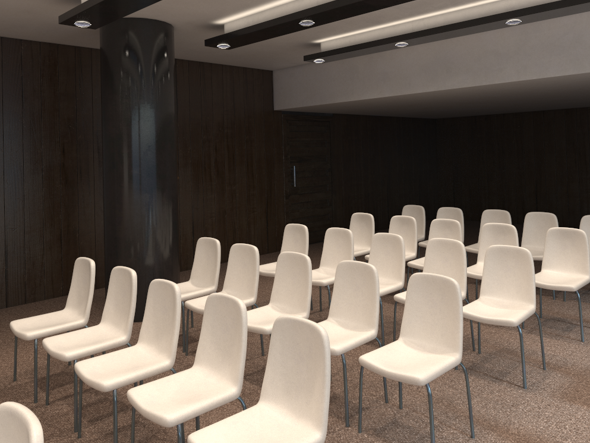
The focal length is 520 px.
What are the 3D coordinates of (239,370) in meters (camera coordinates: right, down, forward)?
(-0.29, 0.76, 2.86)

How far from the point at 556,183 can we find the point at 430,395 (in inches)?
373

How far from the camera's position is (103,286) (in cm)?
703

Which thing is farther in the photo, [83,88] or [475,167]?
[475,167]

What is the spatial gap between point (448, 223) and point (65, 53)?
5.12 m

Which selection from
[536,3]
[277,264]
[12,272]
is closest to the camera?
[277,264]

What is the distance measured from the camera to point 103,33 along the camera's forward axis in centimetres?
528

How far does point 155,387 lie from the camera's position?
291 cm

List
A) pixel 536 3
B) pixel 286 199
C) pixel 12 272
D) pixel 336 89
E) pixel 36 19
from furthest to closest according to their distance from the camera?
1. pixel 286 199
2. pixel 336 89
3. pixel 12 272
4. pixel 36 19
5. pixel 536 3

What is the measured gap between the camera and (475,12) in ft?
16.8

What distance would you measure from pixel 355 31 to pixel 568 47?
7.77ft

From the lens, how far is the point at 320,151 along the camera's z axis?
986 centimetres

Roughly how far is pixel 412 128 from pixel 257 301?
7.30m

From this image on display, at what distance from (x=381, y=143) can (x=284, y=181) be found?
303 centimetres

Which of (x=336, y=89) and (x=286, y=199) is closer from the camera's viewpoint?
(x=336, y=89)

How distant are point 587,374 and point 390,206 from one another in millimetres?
7620

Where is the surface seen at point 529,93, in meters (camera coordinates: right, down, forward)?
(3.41, -1.84, 7.40)

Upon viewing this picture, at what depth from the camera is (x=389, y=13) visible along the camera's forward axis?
533 cm

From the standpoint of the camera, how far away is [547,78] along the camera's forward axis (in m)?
5.77

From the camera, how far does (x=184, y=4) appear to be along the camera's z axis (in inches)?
187

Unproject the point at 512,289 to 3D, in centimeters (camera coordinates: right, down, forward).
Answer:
(172, 53, 425)

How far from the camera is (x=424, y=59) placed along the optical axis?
6746 millimetres
